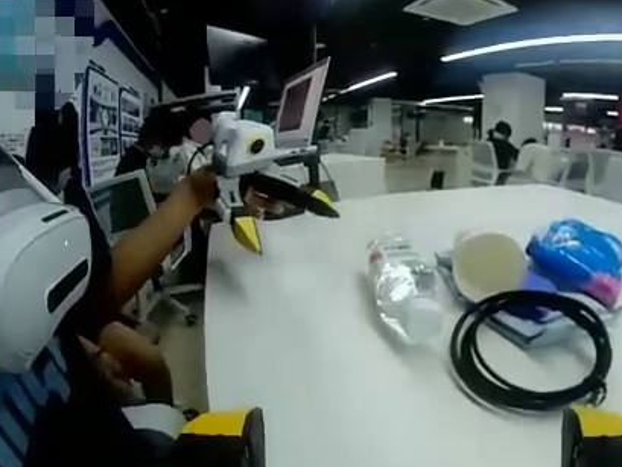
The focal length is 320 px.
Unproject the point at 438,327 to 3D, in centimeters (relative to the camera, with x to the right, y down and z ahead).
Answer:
(9.5, 7.2, 22.3)

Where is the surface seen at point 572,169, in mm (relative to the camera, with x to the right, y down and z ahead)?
(2317, -676, 2210)

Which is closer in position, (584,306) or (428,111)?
(584,306)

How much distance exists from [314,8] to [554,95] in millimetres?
5319

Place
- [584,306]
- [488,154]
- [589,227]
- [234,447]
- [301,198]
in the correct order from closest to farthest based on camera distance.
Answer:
[234,447] → [584,306] → [589,227] → [301,198] → [488,154]

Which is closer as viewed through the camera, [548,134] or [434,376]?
[434,376]

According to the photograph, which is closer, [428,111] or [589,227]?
[589,227]

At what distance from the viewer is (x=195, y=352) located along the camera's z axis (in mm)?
1597

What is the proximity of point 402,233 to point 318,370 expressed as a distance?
1.155ft

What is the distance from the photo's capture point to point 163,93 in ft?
15.99

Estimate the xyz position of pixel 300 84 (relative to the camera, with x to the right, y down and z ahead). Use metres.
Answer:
(-0.056, -0.446, 0.907)

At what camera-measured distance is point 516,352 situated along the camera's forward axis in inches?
8.22

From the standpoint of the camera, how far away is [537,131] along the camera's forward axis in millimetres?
4255

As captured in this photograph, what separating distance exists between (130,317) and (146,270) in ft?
2.56

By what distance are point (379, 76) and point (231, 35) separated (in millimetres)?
4115

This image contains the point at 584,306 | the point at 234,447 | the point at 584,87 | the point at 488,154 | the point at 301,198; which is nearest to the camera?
the point at 234,447

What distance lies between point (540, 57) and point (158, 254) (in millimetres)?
5488

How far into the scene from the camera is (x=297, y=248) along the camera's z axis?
0.52 metres

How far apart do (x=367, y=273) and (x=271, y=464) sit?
28.0 cm

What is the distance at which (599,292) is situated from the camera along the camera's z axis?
0.702 ft

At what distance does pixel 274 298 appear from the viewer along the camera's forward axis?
1.197 feet

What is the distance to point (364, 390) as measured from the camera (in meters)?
0.21

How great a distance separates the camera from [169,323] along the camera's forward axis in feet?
6.28
